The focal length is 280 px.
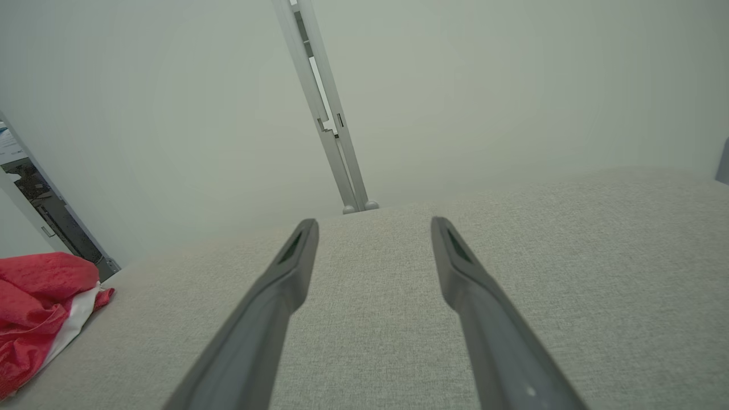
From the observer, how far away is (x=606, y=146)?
685 mm

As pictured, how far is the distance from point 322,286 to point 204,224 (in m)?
0.774

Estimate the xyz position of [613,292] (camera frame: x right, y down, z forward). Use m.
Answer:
(0.211, 0.075, 0.231)

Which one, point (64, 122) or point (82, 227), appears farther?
point (82, 227)

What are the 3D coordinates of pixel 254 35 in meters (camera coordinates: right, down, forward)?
(-0.262, -0.403, 0.664)

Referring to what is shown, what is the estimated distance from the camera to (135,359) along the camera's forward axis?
313mm

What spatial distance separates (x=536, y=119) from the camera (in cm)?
67.8

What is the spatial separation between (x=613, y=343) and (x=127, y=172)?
1.173m

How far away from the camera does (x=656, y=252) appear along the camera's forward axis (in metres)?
0.256

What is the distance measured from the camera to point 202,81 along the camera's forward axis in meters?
0.724

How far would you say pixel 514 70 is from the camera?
63.6 centimetres

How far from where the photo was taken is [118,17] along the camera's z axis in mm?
675

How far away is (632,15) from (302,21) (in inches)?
28.27

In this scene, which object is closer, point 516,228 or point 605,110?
point 516,228

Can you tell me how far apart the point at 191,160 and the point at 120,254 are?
0.562 m

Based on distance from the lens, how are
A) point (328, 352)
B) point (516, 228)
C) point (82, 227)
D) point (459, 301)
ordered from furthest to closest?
point (82, 227), point (516, 228), point (328, 352), point (459, 301)

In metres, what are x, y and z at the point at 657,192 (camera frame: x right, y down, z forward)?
(0.367, -0.014, 0.337)

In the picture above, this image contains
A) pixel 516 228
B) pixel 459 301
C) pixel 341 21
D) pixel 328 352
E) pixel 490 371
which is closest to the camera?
pixel 490 371

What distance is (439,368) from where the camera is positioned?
8.52 inches

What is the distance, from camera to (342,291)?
0.317m

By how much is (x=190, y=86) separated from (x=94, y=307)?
56.6 centimetres

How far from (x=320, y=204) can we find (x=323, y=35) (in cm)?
44.4

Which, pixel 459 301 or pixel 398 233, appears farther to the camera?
pixel 398 233
